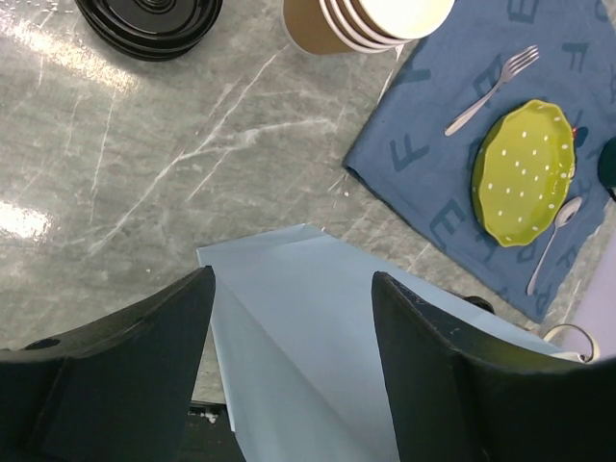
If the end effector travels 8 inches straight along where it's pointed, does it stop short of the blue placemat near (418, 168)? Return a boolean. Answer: true
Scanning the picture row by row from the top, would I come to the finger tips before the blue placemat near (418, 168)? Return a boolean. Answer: false
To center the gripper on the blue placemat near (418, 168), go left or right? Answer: right
